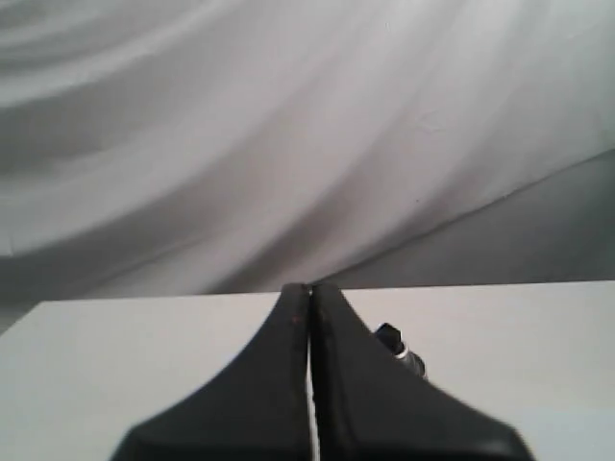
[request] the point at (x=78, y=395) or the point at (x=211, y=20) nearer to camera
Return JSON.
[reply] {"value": "point at (x=78, y=395)"}
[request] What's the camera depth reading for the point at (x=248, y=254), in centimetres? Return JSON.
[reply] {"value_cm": 100.1}
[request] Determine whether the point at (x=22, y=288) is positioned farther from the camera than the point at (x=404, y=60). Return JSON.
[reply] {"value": true}
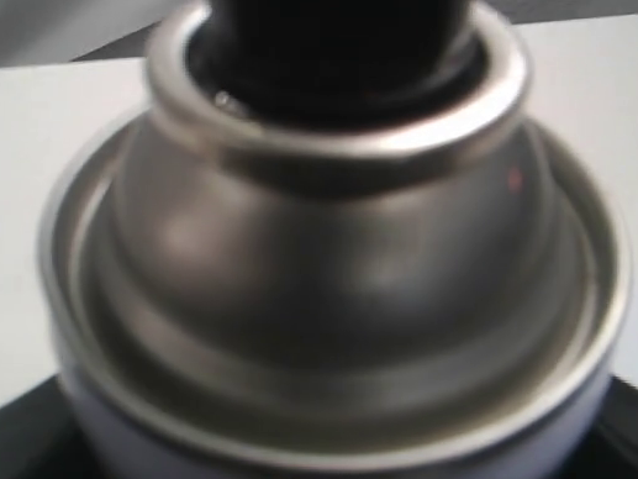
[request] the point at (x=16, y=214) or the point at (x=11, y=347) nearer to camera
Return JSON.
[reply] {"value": "point at (x=11, y=347)"}
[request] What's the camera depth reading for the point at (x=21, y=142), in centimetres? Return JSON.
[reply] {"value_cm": 41.3}
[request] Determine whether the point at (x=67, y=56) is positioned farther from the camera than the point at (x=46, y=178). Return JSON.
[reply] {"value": true}
